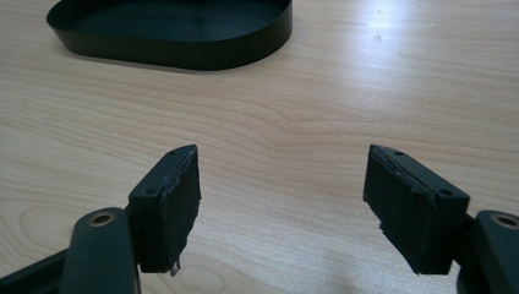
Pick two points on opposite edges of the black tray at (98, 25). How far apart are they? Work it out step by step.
True size ≈ 25.0 cm
Edges: (58, 34), (289, 34)
Apparent size = 289 − 58 = 231 px
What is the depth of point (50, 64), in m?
0.293
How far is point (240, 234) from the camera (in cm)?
14.8
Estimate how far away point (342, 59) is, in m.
0.240
